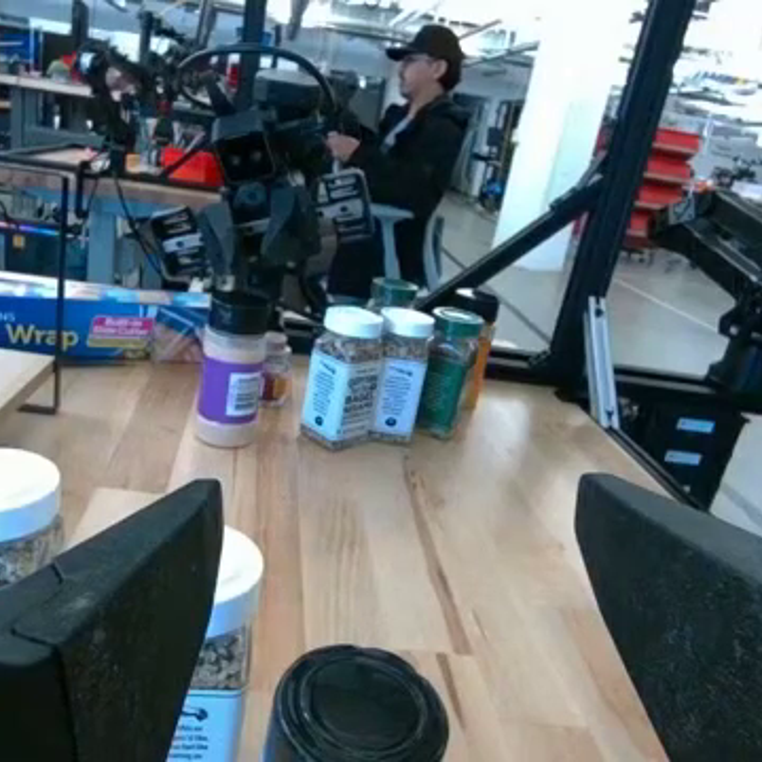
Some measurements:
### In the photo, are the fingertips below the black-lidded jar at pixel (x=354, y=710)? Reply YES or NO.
NO

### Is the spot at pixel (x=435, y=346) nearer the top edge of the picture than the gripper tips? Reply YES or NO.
YES

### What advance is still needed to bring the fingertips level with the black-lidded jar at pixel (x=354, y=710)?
5.0 cm

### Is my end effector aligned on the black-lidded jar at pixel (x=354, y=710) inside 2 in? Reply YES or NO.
NO

